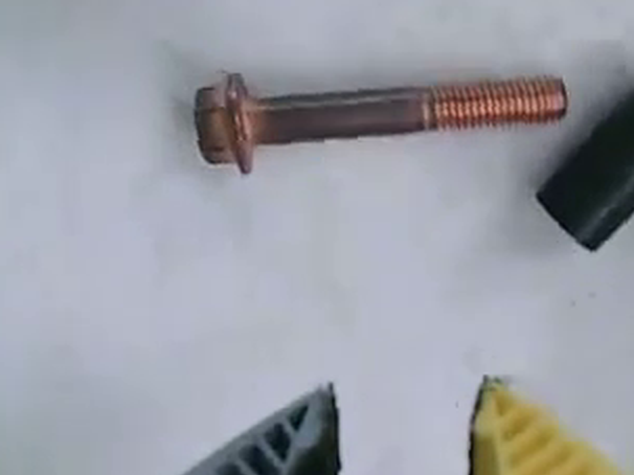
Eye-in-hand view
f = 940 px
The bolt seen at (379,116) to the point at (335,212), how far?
Measured in 3D, the distance from the bolt seen at (379,116) to the point at (335,212) is 2.7 centimeters.
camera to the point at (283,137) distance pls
From where the picture was taken, the point at (283,137) is about 20.1 centimeters away.
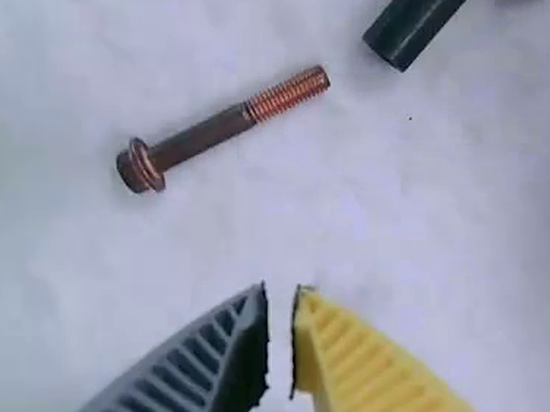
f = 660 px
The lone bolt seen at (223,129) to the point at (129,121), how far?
Measured in 3D, the distance from the lone bolt seen at (223,129) to the point at (129,121) is 3.7 centimeters.
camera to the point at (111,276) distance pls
From where the picture was taken, the point at (111,276) is about 25.7 centimeters away.
